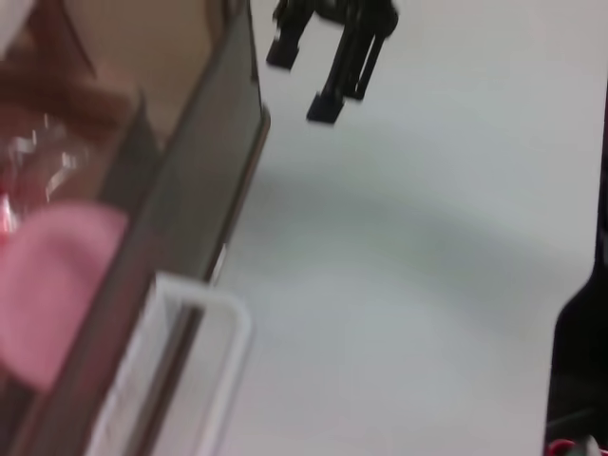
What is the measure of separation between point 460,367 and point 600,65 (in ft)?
1.213

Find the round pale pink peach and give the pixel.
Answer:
(48, 285)

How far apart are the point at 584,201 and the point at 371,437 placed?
0.310 meters

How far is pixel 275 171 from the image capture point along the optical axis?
0.602 metres

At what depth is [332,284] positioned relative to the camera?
1.812ft

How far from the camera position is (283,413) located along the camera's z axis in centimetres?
51.1

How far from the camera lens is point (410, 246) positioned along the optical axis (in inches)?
22.17

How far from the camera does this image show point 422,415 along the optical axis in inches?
20.01

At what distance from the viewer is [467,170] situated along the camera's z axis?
0.589 m

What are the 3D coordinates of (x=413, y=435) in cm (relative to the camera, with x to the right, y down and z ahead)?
(9.5, 17.2, 50.2)

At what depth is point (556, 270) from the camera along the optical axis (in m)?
0.556

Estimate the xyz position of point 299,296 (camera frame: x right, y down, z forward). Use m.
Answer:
(-0.003, 0.059, 0.549)

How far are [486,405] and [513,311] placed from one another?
0.297 ft

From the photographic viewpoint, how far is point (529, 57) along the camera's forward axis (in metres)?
0.638

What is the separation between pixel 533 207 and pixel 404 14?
0.265m
